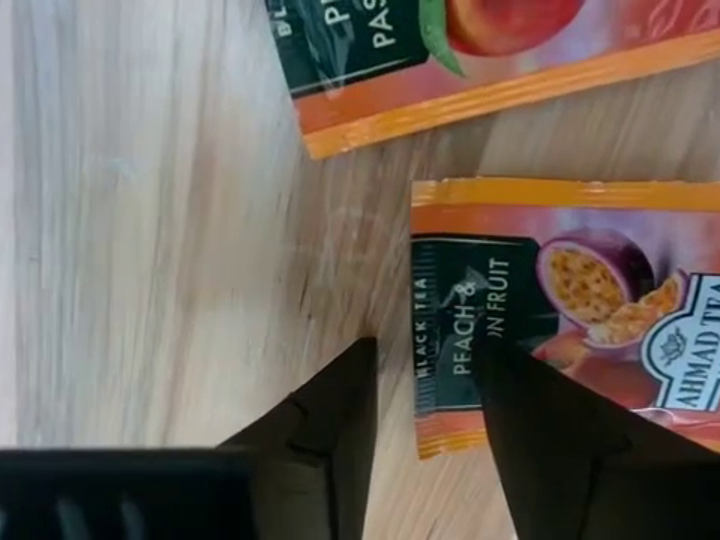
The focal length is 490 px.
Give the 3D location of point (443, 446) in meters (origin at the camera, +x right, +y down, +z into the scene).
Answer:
(0.017, 0.036, 0.098)

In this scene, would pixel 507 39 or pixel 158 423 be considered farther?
pixel 158 423

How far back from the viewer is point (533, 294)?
84 millimetres

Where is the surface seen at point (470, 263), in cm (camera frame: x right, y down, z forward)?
(1.9, -0.1, 8.3)

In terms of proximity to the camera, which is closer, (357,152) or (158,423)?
(357,152)

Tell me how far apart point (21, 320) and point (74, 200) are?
0.03 m

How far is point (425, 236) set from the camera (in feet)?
0.27

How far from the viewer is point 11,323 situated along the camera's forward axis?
0.326ft

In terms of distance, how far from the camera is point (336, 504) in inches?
2.43

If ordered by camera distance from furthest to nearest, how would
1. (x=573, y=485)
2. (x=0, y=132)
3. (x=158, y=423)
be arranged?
(x=158, y=423) → (x=0, y=132) → (x=573, y=485)

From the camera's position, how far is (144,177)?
85 millimetres

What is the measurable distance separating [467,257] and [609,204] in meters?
0.02

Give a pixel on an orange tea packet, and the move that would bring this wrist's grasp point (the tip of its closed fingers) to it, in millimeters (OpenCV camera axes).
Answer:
[611, 330], offset (28, -9, -24)

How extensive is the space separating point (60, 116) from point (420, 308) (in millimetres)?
68

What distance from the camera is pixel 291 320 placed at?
0.10 metres

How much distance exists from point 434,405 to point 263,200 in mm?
51

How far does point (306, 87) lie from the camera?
0.07m

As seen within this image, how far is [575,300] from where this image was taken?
0.08 m
